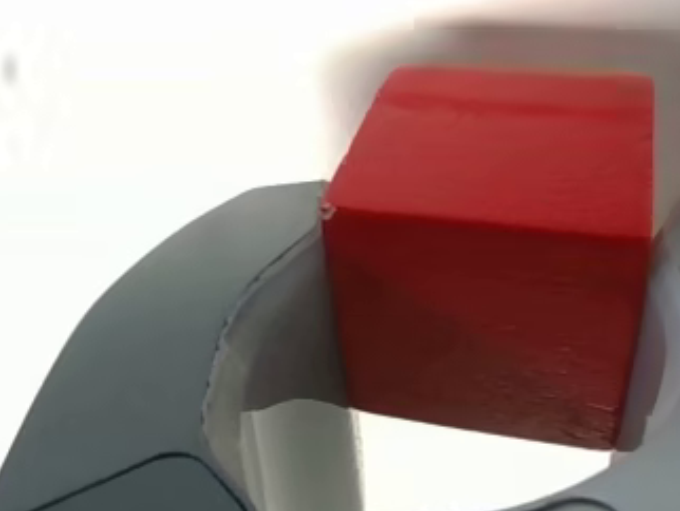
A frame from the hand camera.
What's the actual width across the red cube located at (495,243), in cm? Best guess: 3.9 cm.
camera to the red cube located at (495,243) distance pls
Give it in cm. 9.9 cm or so.
